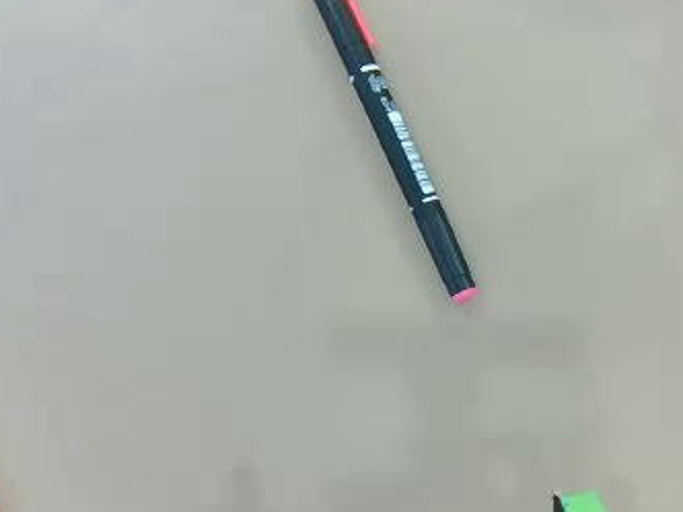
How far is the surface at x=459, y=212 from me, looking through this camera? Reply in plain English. The distance from the camera to the surface at x=459, y=212 is 10.1 in.
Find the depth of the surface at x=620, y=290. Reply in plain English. The surface at x=620, y=290 has a depth from the camera of 9.5 in.
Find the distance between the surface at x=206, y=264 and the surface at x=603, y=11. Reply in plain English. The estimated distance from the surface at x=603, y=11 to the surface at x=206, y=264 is 6.9 in.
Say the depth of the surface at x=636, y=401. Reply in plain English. The distance from the camera to the surface at x=636, y=401 is 9.2 in.
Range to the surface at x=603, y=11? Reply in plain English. From the lens, the surface at x=603, y=11 is about 10.3 in away.
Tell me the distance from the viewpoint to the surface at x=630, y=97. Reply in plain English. The distance from the camera to the surface at x=630, y=97 is 10.0 in.
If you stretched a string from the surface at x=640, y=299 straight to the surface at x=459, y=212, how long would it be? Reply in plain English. The 3D distance between the surface at x=640, y=299 and the surface at x=459, y=212 comes to 2.7 in.
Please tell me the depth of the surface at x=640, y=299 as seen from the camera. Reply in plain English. The surface at x=640, y=299 is at a depth of 9.5 in.
